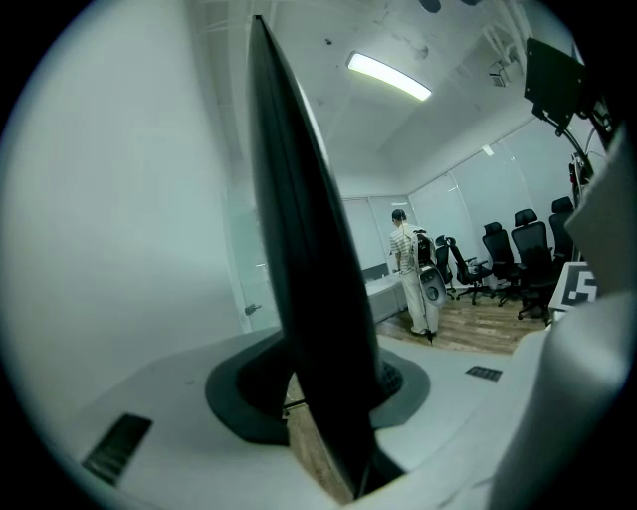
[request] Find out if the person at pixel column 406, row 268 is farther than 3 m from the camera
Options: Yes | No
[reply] No
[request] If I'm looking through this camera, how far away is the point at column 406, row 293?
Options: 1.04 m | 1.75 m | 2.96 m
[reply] 1.75 m
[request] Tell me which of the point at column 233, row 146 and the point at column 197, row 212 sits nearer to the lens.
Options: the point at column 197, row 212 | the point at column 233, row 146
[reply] the point at column 197, row 212
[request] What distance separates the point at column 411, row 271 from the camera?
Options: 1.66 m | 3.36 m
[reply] 1.66 m
